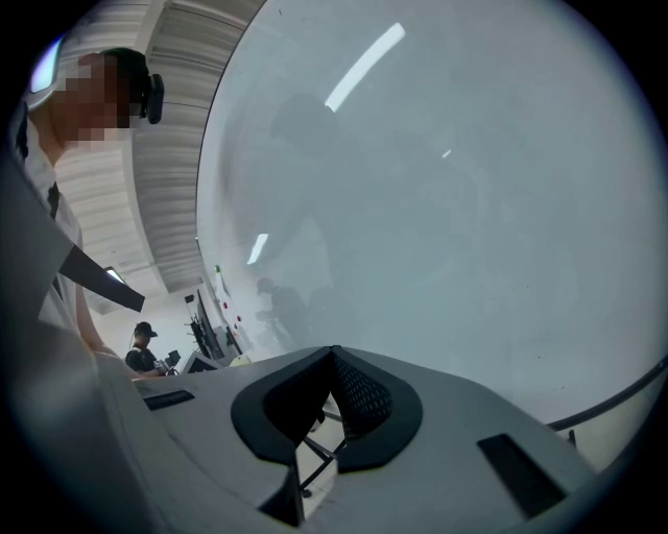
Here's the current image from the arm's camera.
How far is the board seen at (470, 208) from where the picture was taken, in centimeters? Roughly is fine.
=> about 7cm
Which is closest to the camera between the point at (309, 198) and the point at (457, 277)?
=> the point at (457, 277)
Pick the nearer of the point at (405, 299) and the point at (279, 135).
=> the point at (405, 299)
What's the spatial distance between the board seen at (470, 208) and the point at (309, 198), in centimeters? Roughly is fine.
=> about 14cm
